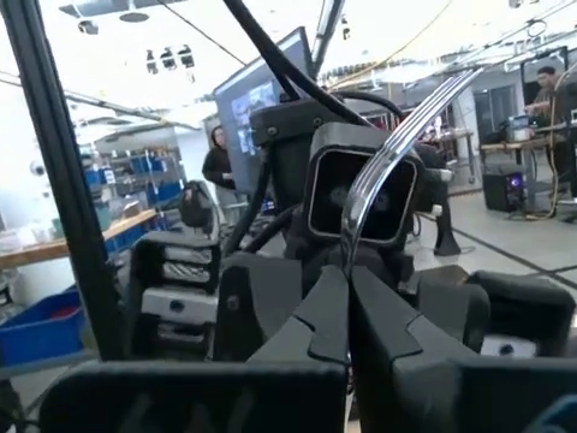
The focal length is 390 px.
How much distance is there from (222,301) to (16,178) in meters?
4.563

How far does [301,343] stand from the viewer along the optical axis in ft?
0.213

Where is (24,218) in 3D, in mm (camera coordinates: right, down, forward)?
(-2536, 18, 3858)

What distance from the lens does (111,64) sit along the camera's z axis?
4809mm

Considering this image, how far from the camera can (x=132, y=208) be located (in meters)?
2.874

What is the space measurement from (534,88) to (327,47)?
2633 millimetres

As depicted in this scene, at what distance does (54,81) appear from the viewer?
508 millimetres

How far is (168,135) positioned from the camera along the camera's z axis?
5025 mm

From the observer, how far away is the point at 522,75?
5040 mm

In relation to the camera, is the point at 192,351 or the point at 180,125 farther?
the point at 180,125

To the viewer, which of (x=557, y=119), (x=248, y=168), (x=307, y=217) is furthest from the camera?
(x=557, y=119)

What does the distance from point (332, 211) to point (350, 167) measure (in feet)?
0.069

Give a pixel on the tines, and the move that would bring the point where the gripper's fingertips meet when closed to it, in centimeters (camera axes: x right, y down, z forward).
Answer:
[432,110], offset (2.7, -5.1, 0.6)

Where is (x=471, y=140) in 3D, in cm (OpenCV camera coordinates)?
(249.1, -103.6, 519.8)

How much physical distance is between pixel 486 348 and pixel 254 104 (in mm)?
1204

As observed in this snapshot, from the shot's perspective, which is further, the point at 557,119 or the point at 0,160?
the point at 557,119

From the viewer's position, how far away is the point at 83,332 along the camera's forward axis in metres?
2.056

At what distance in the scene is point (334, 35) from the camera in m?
4.999
